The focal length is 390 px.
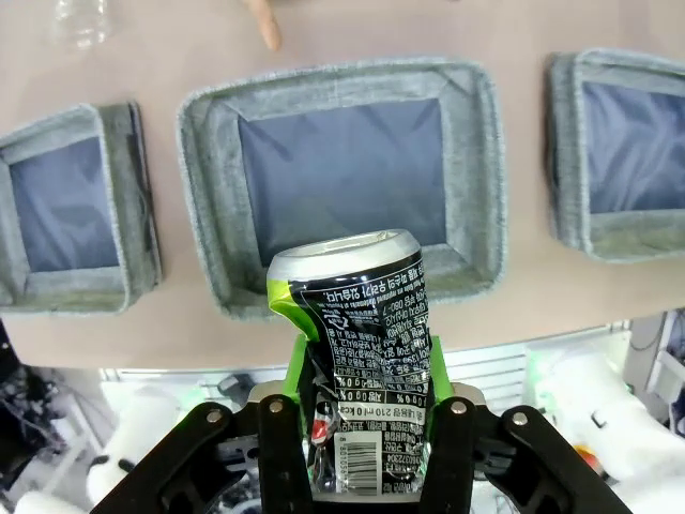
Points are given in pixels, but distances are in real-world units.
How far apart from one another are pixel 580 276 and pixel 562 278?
0.028 m

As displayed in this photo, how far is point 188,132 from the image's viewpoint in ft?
1.042

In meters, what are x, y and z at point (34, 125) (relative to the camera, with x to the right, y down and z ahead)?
(-0.334, -0.146, 0.300)

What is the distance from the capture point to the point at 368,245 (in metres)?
0.113

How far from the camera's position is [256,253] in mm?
417

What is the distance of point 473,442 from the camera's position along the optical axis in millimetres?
92

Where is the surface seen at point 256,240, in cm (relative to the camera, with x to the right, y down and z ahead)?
(-9.8, -2.4, 41.5)

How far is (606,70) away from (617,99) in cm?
4.2

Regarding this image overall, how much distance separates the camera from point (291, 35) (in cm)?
35.2

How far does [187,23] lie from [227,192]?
0.656ft

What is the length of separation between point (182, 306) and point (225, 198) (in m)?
0.154

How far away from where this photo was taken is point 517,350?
61.9 centimetres

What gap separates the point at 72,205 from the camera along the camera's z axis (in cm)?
40.4

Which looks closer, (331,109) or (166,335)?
(331,109)

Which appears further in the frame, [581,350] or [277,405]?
[581,350]

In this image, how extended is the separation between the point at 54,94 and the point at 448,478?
1.818ft

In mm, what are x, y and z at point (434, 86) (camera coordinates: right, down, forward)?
(87, -176, 355)

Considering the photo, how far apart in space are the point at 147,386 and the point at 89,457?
1841 millimetres

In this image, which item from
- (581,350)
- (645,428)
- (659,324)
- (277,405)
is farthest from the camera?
(659,324)

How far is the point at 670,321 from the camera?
142.3 centimetres

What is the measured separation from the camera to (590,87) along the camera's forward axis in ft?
1.155

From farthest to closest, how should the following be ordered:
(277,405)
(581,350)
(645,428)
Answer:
1. (581,350)
2. (645,428)
3. (277,405)
